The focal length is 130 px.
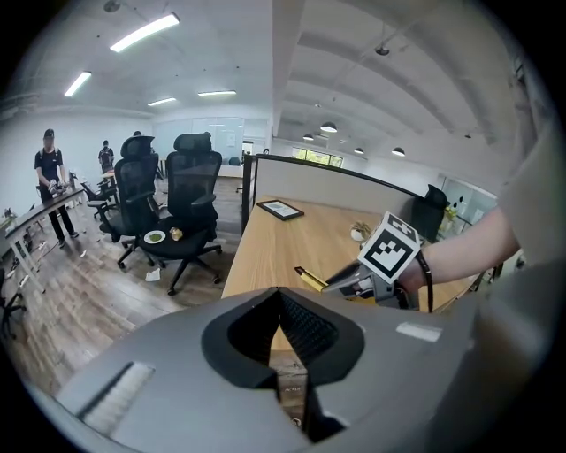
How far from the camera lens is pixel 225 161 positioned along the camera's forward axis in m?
4.69

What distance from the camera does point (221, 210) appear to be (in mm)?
2418

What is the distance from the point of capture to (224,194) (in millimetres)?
3168

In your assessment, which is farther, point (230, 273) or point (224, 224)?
point (224, 224)

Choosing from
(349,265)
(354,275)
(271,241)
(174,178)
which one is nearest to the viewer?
(354,275)

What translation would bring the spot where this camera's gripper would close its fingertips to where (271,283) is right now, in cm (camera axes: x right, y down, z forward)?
(-2.7, 8.5, 18.7)

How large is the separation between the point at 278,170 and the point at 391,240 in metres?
0.78

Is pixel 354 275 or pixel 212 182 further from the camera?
pixel 212 182

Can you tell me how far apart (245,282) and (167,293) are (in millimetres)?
1156

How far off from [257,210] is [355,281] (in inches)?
21.29

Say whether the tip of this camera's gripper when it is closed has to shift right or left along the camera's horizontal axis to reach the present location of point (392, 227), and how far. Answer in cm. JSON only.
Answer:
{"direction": "right", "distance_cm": 14.3}

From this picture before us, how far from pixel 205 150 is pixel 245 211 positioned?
618 millimetres

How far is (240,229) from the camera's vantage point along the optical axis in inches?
76.06

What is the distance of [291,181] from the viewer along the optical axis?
2.783 ft

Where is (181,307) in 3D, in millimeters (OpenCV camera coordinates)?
(-797, 673, 832)

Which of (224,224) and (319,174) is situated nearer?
(319,174)

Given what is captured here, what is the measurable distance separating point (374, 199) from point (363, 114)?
5847 millimetres

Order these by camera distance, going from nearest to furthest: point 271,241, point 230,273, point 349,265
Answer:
point 349,265
point 230,273
point 271,241

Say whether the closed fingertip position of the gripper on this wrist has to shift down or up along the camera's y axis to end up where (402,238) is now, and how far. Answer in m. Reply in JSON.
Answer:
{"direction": "up", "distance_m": 0.035}

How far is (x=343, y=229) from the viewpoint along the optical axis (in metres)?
0.60

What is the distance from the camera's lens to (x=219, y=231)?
180.7 centimetres

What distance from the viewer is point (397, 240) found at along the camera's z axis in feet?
0.48

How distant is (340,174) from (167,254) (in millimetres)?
1270

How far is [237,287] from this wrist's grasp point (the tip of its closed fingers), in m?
0.21

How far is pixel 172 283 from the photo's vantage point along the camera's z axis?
2.907ft

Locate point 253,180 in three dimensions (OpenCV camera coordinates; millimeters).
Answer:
(-201, -337, 967)

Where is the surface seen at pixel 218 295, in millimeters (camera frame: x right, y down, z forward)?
(-532, 614, 1023)
